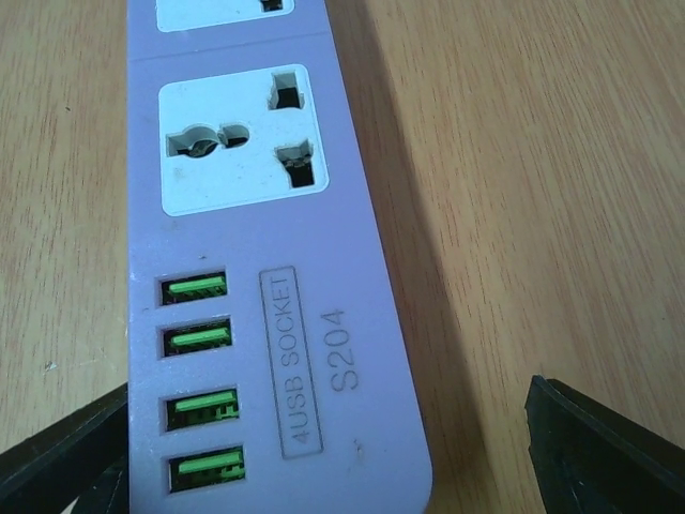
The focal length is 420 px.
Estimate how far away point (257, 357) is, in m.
0.074
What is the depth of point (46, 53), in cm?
13.8
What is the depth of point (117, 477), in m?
0.081
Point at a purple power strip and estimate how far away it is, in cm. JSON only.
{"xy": [319, 433], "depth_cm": 7.0}
